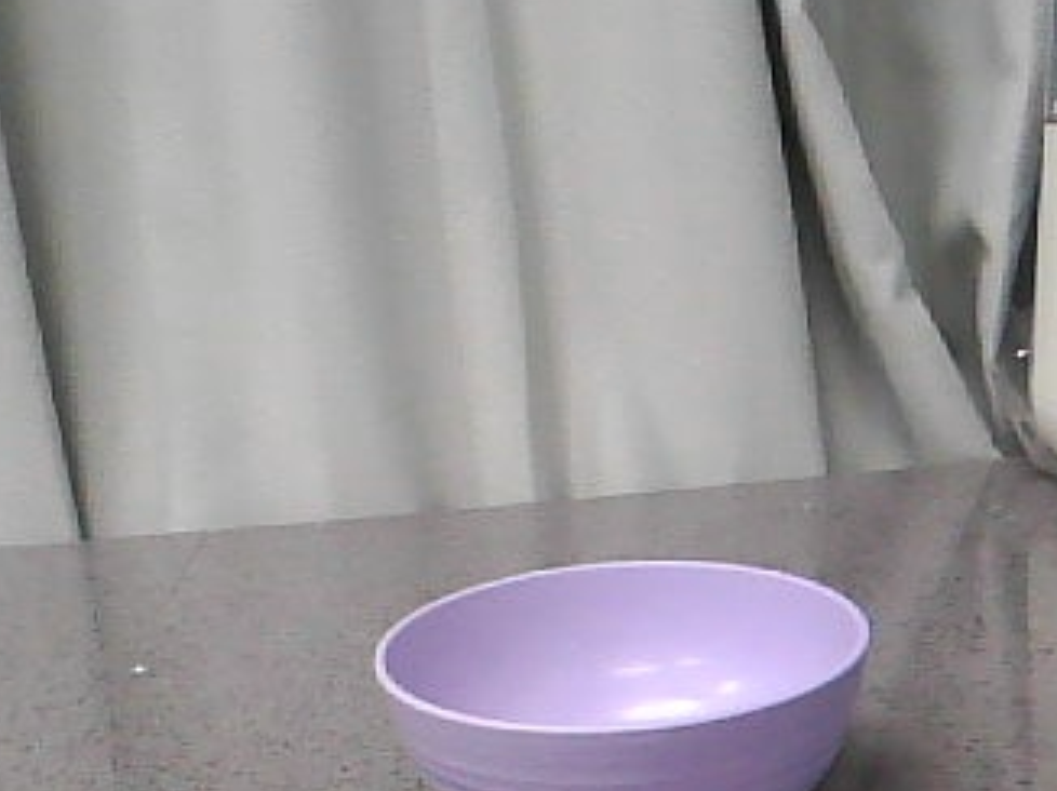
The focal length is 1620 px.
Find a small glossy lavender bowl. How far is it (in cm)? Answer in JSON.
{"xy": [653, 662], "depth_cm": 49.9}
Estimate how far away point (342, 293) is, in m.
0.81
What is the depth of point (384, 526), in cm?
81.3
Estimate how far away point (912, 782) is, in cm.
47.7
